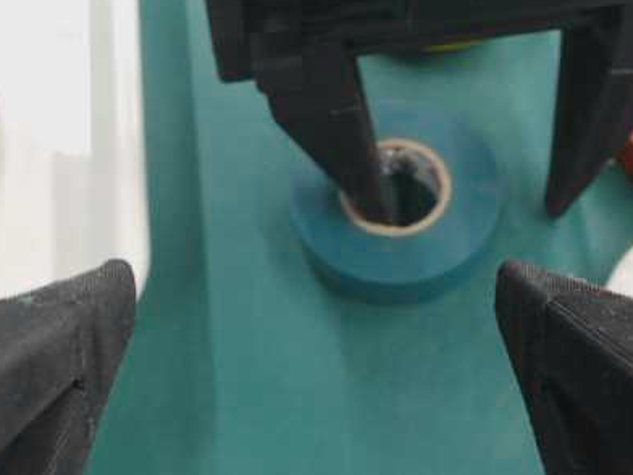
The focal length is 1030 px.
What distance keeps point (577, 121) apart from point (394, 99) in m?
0.092

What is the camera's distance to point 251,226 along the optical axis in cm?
36.1

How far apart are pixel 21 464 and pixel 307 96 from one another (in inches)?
6.37

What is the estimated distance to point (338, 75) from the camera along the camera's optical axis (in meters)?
0.271

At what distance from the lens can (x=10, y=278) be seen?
358 millimetres

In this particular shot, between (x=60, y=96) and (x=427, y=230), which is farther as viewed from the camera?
(x=60, y=96)

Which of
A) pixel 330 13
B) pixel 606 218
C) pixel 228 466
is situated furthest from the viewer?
pixel 606 218

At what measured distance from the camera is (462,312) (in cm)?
34.1

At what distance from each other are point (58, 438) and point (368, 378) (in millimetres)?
204

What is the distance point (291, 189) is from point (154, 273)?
0.185ft

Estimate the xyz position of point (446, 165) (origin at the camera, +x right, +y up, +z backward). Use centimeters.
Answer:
(4.4, 2.4, -34.6)

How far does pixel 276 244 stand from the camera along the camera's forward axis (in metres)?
0.357

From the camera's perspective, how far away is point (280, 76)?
0.269 metres

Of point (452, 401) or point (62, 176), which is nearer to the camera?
point (452, 401)

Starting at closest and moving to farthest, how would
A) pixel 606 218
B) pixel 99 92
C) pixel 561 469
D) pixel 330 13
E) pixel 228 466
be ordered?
pixel 561 469
pixel 330 13
pixel 228 466
pixel 606 218
pixel 99 92

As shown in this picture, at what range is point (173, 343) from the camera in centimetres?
34.4

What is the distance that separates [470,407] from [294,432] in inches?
2.22

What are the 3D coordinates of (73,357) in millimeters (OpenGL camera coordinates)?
(-32, -16, -136)

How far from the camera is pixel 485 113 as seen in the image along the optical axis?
37.5 centimetres

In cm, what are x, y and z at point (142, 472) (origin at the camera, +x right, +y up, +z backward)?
(-5.5, -7.5, -32.5)

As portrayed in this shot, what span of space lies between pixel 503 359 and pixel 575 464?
7.88 inches

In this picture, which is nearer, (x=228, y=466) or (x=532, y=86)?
(x=228, y=466)

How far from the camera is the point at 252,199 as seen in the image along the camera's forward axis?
0.366m
